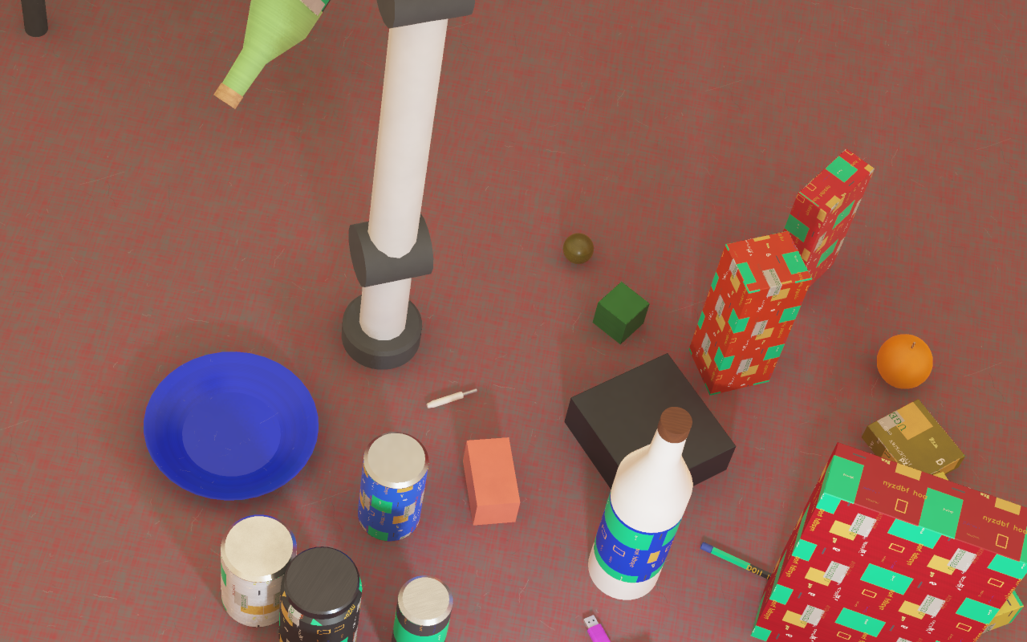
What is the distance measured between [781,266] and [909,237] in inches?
14.47

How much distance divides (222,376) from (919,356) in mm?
778

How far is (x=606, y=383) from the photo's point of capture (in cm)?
212.4

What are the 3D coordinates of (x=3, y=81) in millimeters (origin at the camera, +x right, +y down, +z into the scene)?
(-611, -287, 2328)

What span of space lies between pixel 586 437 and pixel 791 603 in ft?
0.99

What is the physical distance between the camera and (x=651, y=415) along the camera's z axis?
2.11 metres

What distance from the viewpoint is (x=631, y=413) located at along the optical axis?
2.11 m

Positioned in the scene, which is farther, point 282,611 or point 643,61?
point 643,61

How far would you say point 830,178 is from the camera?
215.4cm

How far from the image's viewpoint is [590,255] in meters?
2.26

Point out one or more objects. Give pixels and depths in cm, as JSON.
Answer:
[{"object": "box", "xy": [635, 417], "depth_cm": 210.4}, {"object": "can", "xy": [392, 485], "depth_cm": 194.5}]

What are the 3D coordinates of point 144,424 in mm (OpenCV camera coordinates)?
(-391, 110, 2060)

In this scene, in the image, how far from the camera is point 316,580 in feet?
6.12

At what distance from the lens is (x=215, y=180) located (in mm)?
2282

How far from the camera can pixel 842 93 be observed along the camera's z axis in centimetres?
247.8

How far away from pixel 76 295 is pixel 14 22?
16.48 inches

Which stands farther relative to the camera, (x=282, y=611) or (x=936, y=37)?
(x=936, y=37)

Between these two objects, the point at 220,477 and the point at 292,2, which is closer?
the point at 220,477
